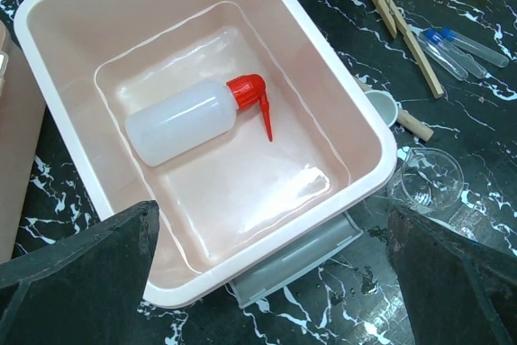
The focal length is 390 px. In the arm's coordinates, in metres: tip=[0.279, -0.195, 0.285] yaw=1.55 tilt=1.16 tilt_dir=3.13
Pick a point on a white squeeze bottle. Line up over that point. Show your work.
White squeeze bottle: pixel (183, 120)
Where the gripper would land: (277, 240)
Gap right in the image ≈ -0.097 m
Gap up in the image ≈ 0.128 m
Image right, in the arm's axes = (cos(yaw), sin(yaw)) = (cos(1.55), sin(1.55)) = (0.021, 1.000)
Image up, in the arm's axes = (-sin(yaw), cos(yaw)) = (-1.000, 0.021)
Move = gap right * image right + gap up * image up = -0.097 * (0.021, 1.000) + 0.128 * (-1.000, 0.021) = (-0.130, -0.094) m
New position = tip + move = (0.279, -0.195) + (-0.130, -0.094) = (0.149, -0.289) m
Length of the move = sqrt((-0.130)^2 + (-0.094)^2) = 0.160 m
Already lined up (within 0.02 m)? 0.160 >= 0.02, so no
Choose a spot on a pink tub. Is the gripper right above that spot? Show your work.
Pink tub: pixel (39, 7)
Where the gripper would land: (277, 240)
Gap right in the image ≈ -0.201 m
Gap up in the image ≈ 0.195 m
Image right, in the arm's axes = (cos(yaw), sin(yaw)) = (cos(1.55), sin(1.55)) = (0.021, 1.000)
Image up, in the arm's axes = (-sin(yaw), cos(yaw)) = (-1.000, 0.021)
Move = gap right * image right + gap up * image up = -0.201 * (0.021, 1.000) + 0.195 * (-1.000, 0.021) = (-0.199, -0.197) m
New position = tip + move = (0.279, -0.195) + (-0.199, -0.197) = (0.080, -0.392) m
Length of the move = sqrt((-0.199)^2 + (-0.197)^2) = 0.280 m
Lined up (within 0.02 m)? 0.280 >= 0.02, so no
